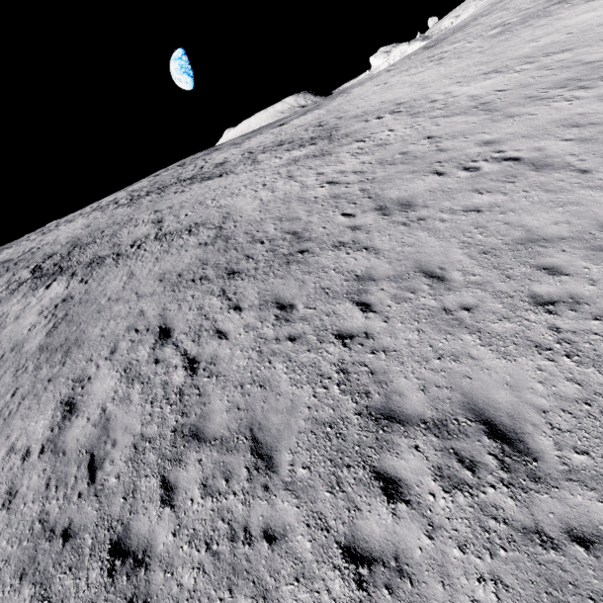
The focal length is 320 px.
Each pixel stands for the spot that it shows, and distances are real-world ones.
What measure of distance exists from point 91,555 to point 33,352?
9.69m

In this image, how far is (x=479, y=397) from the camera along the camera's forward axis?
5.51 meters

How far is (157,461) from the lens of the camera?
6.61 meters

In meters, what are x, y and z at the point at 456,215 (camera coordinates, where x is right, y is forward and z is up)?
(4.71, 9.64, 2.60)

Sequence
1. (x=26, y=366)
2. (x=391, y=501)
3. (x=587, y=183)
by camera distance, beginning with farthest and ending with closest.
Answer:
(x=26, y=366), (x=587, y=183), (x=391, y=501)

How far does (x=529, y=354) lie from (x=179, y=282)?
11.6 metres

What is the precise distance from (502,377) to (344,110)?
92.7 ft

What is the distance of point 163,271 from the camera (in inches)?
559

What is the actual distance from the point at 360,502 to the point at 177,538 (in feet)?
10.4

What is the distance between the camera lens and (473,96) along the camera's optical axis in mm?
16277

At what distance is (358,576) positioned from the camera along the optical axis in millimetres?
4267

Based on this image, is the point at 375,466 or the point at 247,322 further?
the point at 247,322

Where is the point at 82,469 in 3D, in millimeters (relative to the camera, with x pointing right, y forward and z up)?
(-4891, 7052, -3742)

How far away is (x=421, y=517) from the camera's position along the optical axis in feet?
14.9

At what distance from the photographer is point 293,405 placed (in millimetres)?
6600

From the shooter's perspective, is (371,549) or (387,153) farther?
(387,153)

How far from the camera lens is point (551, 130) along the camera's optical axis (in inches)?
439

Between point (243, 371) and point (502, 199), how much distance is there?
8.95 m

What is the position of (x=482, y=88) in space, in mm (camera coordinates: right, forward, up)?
(9465, 16561, 11120)

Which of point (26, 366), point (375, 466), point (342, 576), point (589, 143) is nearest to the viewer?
point (342, 576)

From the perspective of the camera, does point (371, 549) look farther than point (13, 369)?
No

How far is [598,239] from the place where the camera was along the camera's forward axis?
7.15m

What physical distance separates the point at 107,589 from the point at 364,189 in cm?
1372
